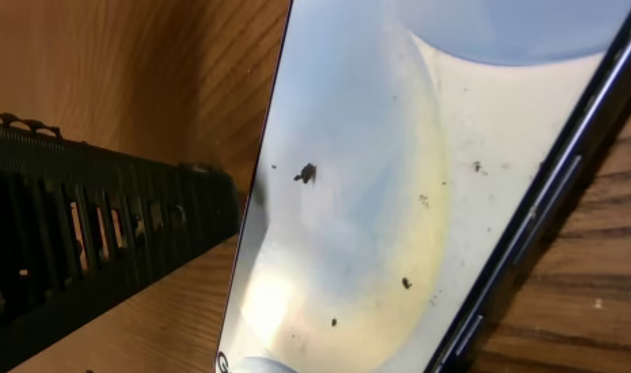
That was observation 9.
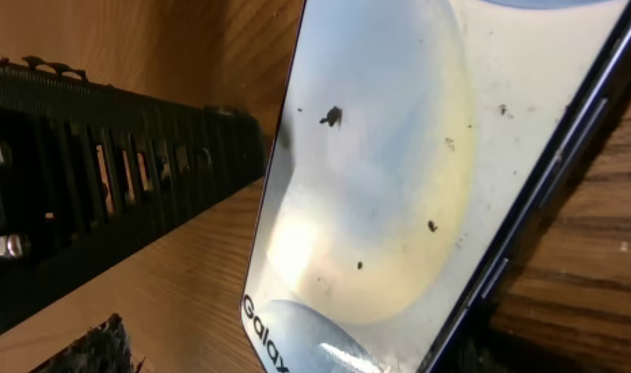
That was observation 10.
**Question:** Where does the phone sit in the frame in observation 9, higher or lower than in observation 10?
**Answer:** lower

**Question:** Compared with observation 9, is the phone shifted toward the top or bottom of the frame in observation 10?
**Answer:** top

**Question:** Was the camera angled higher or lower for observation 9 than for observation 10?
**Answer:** higher

